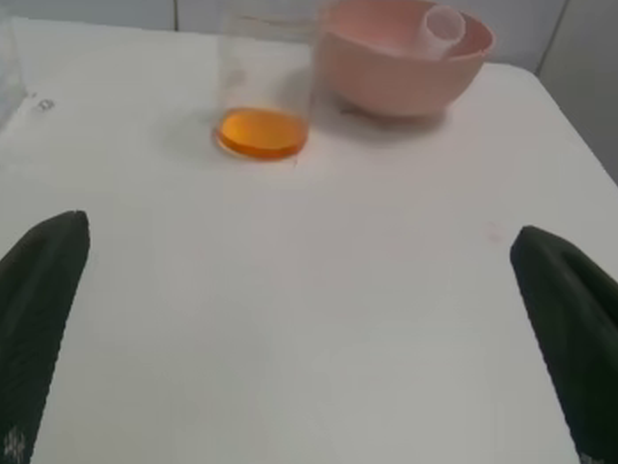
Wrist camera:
Between the spot at (250,262) and the spot at (491,463), which is further from where the shot was taken?

spot at (250,262)

Between the spot at (324,62) and the spot at (544,103), which is further from where the shot was taken?

spot at (544,103)

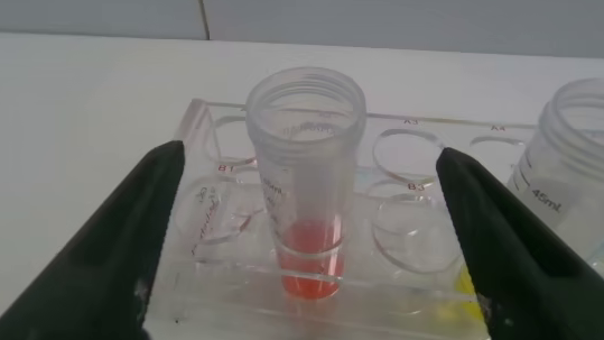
Between the spot at (581,36) and the spot at (533,239), which is further from where the shot was taken?

spot at (581,36)

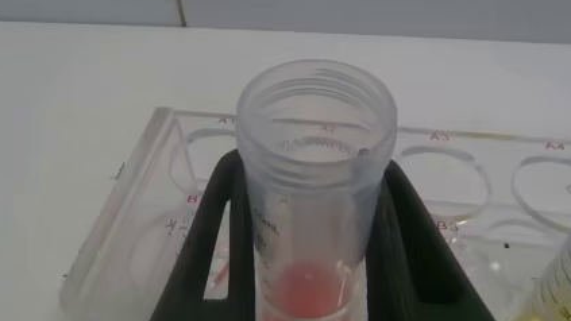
Between the spot at (448,217) and the spot at (159,162), which is further from where the shot was taken?

spot at (159,162)

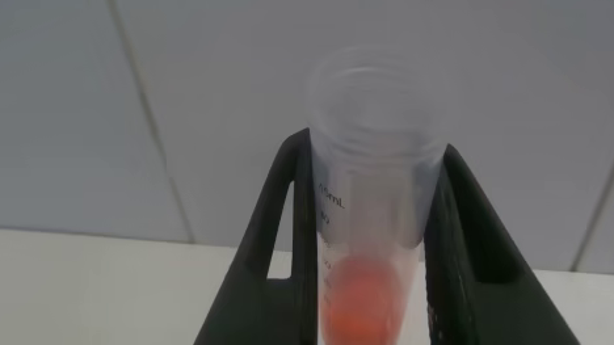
Between the spot at (594,17) and the spot at (601,243), which is further from where the shot was taken?

spot at (601,243)

